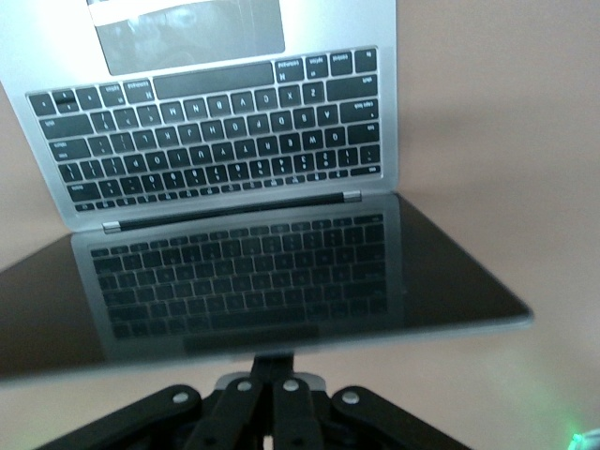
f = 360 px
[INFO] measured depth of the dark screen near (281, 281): 19.0 centimetres
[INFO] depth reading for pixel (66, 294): 20.2 centimetres
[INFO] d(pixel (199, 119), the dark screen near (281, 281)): 17.0 centimetres
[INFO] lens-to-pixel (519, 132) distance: 31.6 centimetres
